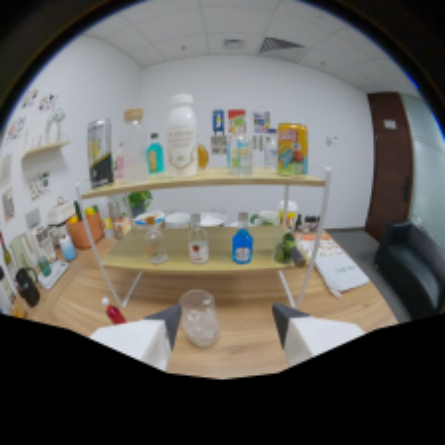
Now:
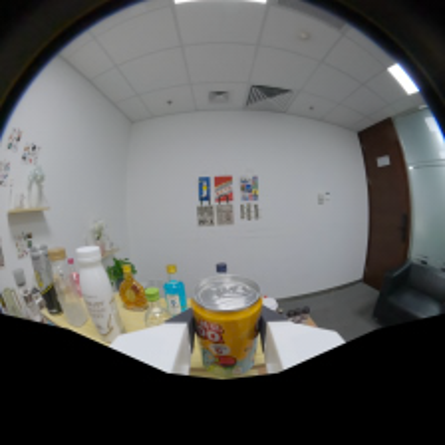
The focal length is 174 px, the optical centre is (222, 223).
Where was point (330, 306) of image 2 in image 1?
hidden
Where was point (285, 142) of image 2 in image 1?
[296, 86]
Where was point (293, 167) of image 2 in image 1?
[304, 109]
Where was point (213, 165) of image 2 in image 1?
[227, 100]
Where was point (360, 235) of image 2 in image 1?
[365, 184]
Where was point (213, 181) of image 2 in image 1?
[227, 114]
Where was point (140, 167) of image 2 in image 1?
[153, 104]
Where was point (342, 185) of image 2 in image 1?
[350, 134]
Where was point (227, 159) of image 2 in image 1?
[241, 95]
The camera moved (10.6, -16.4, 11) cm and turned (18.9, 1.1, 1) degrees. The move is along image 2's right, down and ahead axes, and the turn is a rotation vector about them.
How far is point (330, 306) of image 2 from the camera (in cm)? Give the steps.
Same point in image 1: hidden, so can't triangulate
Depth by eye ~ 171.0 cm
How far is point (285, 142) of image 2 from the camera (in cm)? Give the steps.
Same point in image 1: (296, 86)
Lens distortion: too large to triangulate
Depth by eye ~ 194.0 cm
